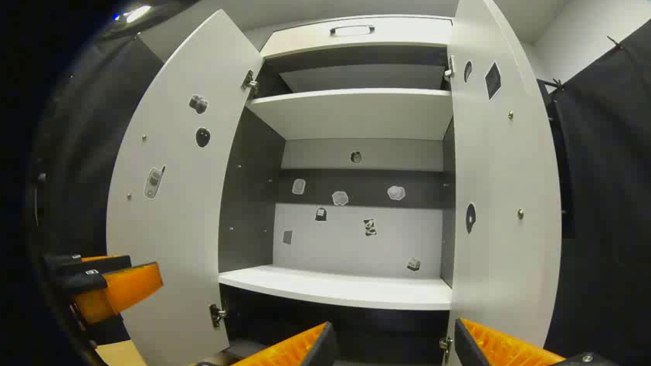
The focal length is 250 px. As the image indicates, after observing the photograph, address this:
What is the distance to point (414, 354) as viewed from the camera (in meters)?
0.39

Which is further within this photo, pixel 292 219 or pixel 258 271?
pixel 292 219

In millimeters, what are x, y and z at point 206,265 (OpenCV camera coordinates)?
(-252, 173, 434)

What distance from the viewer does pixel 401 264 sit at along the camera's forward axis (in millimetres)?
627

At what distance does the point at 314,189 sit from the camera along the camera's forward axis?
2.462 ft

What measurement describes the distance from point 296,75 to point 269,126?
184 millimetres

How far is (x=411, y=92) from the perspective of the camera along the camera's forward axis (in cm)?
44.4

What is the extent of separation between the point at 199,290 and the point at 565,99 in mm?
1463

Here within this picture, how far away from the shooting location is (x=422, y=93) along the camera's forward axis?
438 mm

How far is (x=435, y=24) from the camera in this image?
1.528 feet

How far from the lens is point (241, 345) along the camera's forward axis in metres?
0.42

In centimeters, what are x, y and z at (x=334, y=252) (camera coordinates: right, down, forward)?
(2.1, 22.8, 68.9)

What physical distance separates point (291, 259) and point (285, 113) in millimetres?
469

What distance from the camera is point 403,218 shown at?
2.152ft

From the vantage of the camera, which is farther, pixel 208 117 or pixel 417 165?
pixel 417 165

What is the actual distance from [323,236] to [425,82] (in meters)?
0.59

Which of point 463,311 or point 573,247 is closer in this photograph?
point 463,311

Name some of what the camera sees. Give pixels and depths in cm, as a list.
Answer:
- white shoe cabinet [343, 286]: 46.2 cm
